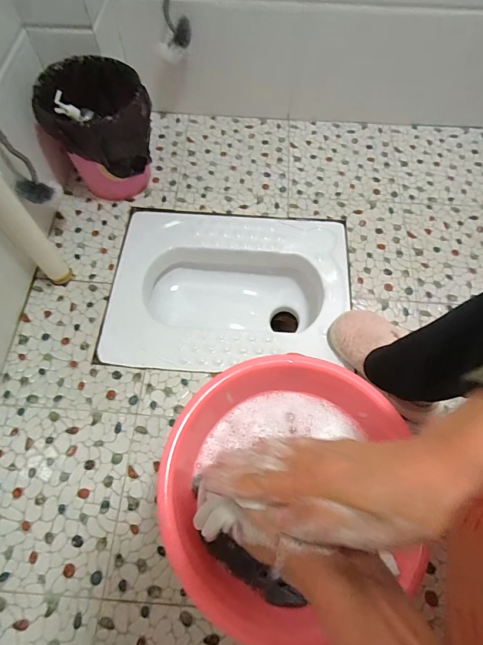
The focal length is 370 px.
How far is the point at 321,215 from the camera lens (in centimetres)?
95.6

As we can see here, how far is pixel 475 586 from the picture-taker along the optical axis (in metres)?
0.509

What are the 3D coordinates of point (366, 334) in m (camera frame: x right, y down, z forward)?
(0.245, 0.024, 0.718)

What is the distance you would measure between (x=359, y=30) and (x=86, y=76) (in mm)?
662

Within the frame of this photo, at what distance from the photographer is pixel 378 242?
3.004 feet

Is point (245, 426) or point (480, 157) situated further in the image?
point (480, 157)

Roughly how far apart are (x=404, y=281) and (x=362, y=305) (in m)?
0.126

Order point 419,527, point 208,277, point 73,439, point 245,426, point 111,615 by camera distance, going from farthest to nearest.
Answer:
point 208,277, point 73,439, point 111,615, point 245,426, point 419,527

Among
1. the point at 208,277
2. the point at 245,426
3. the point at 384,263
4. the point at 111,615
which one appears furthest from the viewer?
the point at 208,277

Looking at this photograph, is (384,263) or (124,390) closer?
(124,390)

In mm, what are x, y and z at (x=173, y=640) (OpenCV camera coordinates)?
(-108, 502, 570)

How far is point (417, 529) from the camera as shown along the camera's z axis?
0.210 meters

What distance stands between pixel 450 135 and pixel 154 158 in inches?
33.75

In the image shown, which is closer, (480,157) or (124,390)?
(124,390)

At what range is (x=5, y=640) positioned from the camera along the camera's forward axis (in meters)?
0.567

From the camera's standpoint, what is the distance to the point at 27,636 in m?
0.569

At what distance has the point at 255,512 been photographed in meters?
0.266

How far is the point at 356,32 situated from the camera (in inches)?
35.51

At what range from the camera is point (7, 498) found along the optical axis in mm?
654

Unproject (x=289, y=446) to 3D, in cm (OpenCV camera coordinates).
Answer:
(3.9, 10.1, 29.5)

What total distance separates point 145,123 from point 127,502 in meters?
0.777

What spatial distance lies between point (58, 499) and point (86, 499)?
50mm

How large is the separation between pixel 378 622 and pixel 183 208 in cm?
91.5
